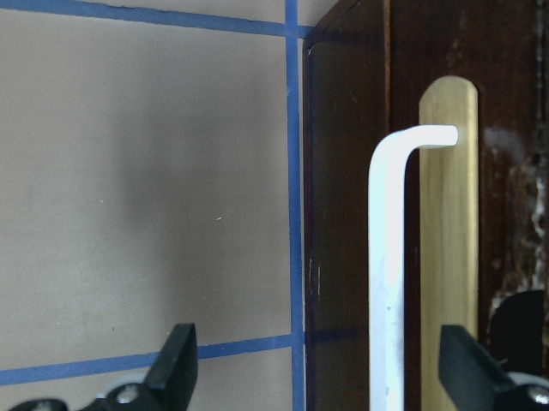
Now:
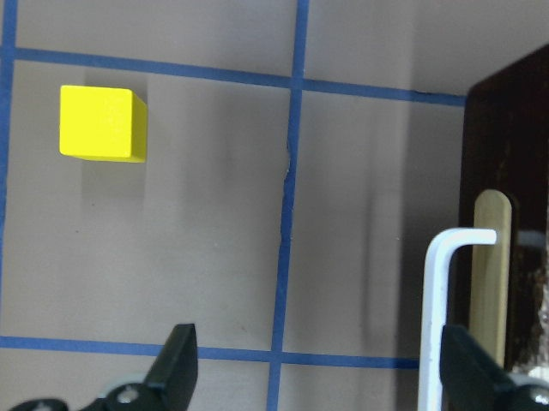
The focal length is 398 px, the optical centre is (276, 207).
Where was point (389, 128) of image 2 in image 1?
[74, 53]
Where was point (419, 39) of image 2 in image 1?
out of view
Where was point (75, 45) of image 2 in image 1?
out of view
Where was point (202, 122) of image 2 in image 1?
out of view
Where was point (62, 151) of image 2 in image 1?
out of view
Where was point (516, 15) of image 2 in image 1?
out of view
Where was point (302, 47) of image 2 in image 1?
out of view
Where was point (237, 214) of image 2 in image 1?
out of view
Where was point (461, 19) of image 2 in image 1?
out of view
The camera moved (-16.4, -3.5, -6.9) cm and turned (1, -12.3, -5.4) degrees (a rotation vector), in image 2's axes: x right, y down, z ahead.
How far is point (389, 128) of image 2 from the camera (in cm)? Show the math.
Same point in image 1: (74, 53)
Lens distortion: small
With the camera's turn undone = (74, 53) rotated by (-1, 12.3, 5.4) degrees = (186, 59)
Disparity in x = 186 - 389 = -203 px
Pixels from centre = 186 - 276 = -90 px
Depth = (focal length * move right - pixels from centre * move ahead) / disparity = (398 * (-16.4) - (-90) * (-6.9)) / (-203) = (-6527.2 - 621) / (-203) = -7148.2 / (-203) = 35.2 cm
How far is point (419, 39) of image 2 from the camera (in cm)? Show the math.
Same point in image 1: out of view, so can't triangulate
Depth by eye ≈ 35.3 cm
